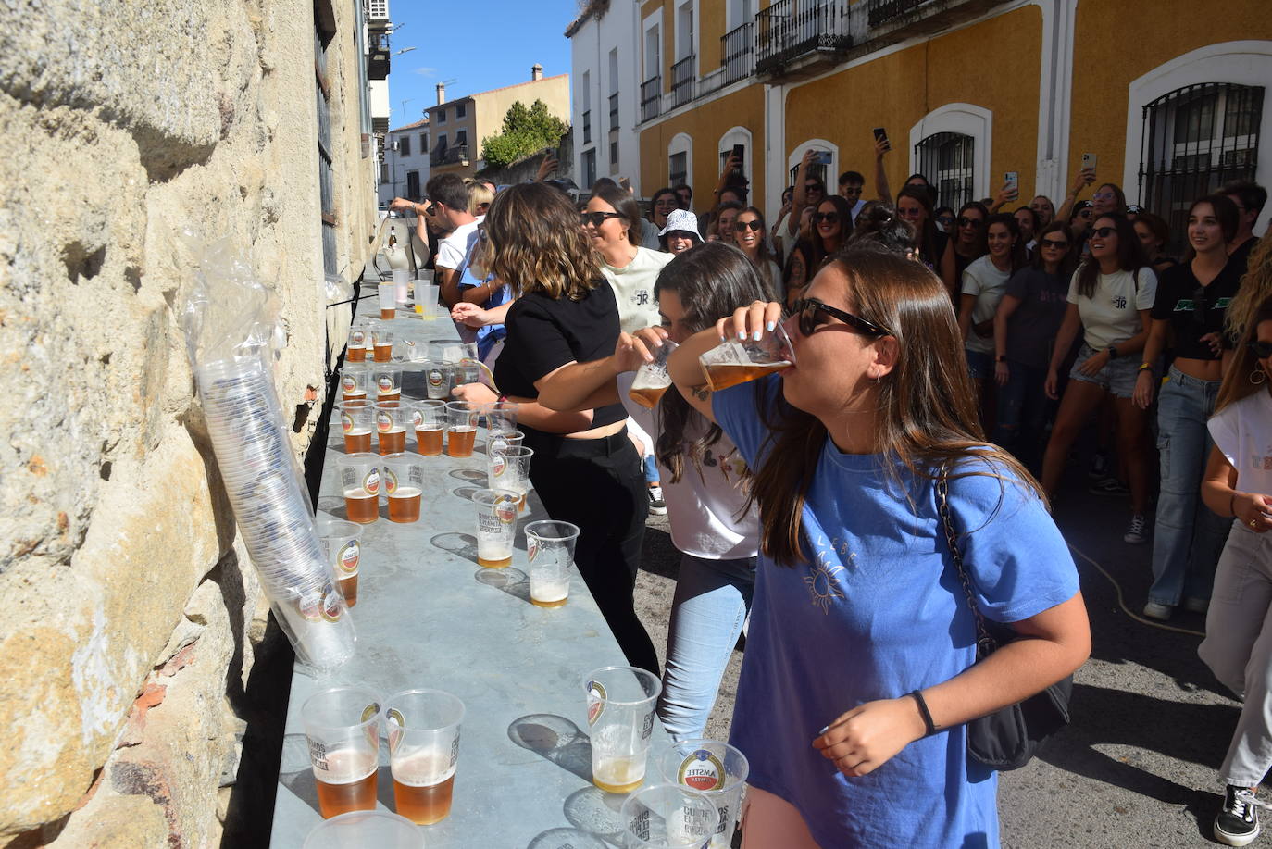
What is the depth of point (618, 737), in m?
1.437
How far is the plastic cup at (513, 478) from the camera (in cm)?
271.1
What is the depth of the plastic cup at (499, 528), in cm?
213.3
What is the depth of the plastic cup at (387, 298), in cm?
628.1
